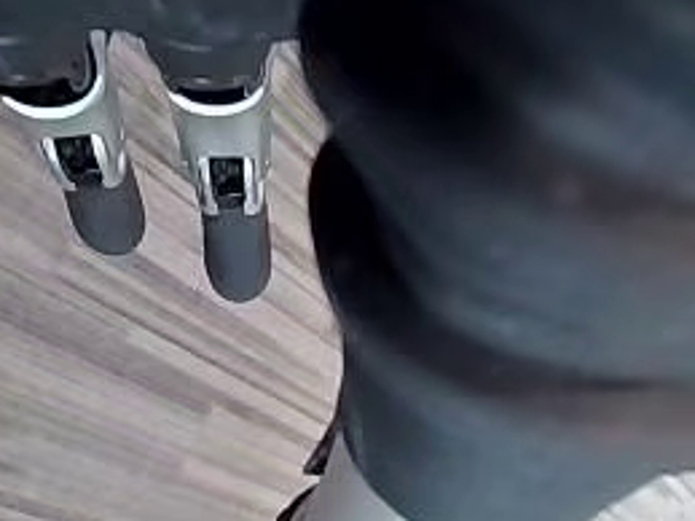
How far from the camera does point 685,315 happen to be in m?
0.07

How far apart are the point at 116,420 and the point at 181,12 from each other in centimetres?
69.3

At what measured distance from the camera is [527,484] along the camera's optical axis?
85 millimetres

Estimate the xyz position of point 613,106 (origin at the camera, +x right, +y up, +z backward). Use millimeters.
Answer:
(18, 10, -57)

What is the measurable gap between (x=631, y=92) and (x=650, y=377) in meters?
0.03

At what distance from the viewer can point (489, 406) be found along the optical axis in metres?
0.08

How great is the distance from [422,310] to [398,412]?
0.048 feet

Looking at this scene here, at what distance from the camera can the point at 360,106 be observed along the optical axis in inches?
2.69

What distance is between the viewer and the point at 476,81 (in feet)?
0.20

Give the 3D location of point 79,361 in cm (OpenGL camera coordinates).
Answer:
(-23.2, -8.9, -69.5)

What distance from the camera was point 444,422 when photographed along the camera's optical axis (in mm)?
80

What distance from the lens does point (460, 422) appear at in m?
0.08

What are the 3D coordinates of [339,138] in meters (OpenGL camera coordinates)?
(-0.001, 0.010, -0.073)

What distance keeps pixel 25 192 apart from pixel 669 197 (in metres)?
0.65

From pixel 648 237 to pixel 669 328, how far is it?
0.01 m

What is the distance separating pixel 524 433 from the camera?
78 mm

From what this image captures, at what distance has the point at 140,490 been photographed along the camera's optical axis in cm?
76.0
